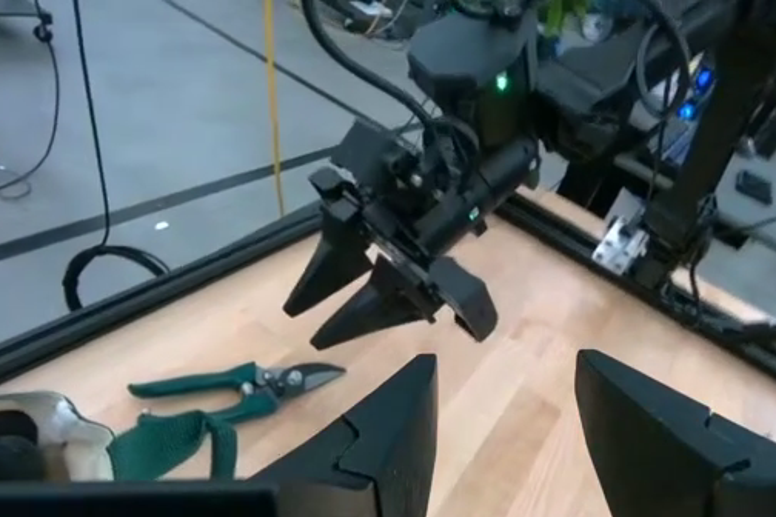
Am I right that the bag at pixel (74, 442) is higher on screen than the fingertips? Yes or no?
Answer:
No.
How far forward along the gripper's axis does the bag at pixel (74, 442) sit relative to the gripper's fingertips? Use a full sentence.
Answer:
Along the gripper's pointing direction, the bag at pixel (74, 442) lies ahead of the fingertips by 83 millimetres.
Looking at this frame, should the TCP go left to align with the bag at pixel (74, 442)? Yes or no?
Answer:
yes
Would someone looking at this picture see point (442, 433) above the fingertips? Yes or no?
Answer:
No.
